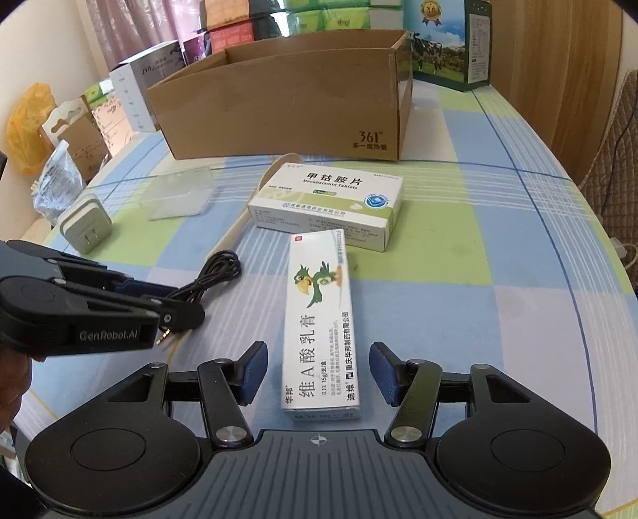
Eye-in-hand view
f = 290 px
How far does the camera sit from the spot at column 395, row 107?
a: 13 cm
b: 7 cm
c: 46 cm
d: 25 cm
d
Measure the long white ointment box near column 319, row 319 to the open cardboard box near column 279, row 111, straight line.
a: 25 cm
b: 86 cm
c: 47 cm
a
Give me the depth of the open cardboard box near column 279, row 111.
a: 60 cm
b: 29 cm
b
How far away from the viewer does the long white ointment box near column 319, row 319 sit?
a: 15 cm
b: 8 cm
a
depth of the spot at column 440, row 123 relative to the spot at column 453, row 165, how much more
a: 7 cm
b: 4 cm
a
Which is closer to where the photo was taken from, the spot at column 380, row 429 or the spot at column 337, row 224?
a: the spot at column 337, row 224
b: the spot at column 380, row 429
b
